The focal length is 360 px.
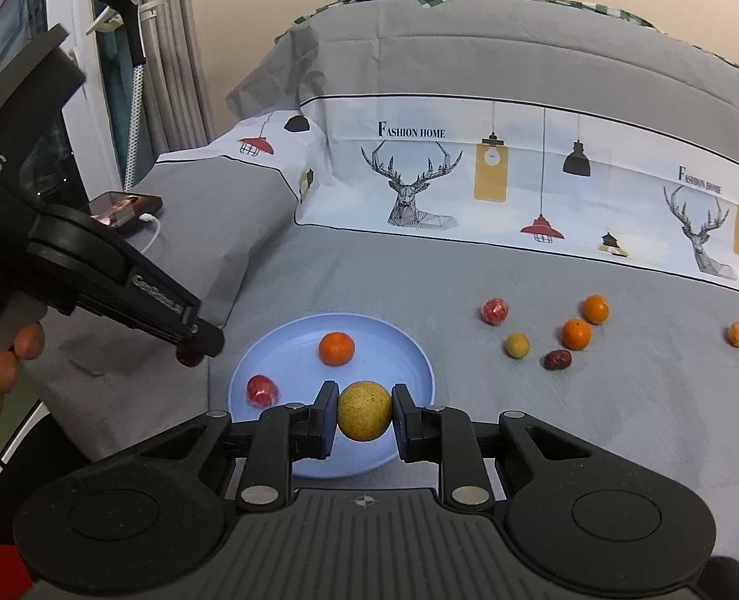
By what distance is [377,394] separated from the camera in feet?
0.410

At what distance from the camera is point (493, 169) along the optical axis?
606 mm

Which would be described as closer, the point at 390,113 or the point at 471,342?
the point at 471,342

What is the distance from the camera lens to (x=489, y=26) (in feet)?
1.605

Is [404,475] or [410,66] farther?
[410,66]

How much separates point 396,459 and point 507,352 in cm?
17.9

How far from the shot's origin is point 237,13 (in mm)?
736

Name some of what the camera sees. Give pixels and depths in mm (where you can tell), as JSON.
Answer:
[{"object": "small orange fruit", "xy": [738, 333]}, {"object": "light blue plate", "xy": [283, 365], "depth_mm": 375}, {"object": "yellow-green round fruit", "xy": [364, 411], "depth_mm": 120}, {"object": "red wrapped fruit", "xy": [263, 390], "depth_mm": 323}, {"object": "date", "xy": [557, 359], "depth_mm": 344}, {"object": "phone", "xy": [123, 208], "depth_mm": 356}]

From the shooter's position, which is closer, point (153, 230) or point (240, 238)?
point (153, 230)

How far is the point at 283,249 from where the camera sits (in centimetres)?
56.8

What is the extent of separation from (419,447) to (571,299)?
1.423ft

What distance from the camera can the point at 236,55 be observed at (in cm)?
83.1

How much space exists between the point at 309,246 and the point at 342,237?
0.195 ft

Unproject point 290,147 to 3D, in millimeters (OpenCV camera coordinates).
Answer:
(-144, -280, 602)

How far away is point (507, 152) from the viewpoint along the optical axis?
588mm

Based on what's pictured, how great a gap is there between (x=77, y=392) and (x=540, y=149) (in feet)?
2.479

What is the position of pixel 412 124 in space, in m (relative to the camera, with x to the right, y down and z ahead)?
(0.082, -0.332, 0.618)

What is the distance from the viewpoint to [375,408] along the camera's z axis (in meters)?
0.121
